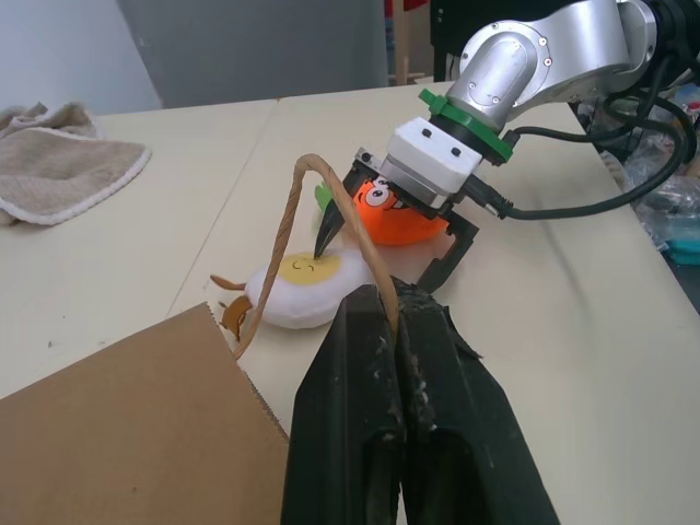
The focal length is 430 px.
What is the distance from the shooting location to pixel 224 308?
33.9cm

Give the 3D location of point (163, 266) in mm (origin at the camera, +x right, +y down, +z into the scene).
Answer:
(-171, 1, 391)

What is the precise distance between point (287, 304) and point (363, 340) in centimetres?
22.8

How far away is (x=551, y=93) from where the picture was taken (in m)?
0.267

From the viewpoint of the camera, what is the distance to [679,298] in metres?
0.292

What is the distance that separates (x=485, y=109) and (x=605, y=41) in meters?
0.079

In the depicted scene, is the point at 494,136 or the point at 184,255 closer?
the point at 494,136

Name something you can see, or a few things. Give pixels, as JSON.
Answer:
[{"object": "orange carrot toy", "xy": [399, 213]}]

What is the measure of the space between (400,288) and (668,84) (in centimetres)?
30.7

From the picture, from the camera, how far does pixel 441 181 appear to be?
0.766 feet

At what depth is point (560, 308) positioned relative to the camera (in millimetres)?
297

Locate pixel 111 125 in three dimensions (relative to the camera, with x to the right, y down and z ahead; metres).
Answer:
(-0.365, -0.213, 0.647)

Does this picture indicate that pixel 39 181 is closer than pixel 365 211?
No

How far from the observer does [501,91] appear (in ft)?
0.835

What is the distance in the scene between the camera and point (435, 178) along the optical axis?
0.769ft

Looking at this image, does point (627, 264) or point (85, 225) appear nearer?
point (627, 264)

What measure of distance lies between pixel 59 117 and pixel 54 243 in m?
0.252

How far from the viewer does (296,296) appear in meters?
0.290
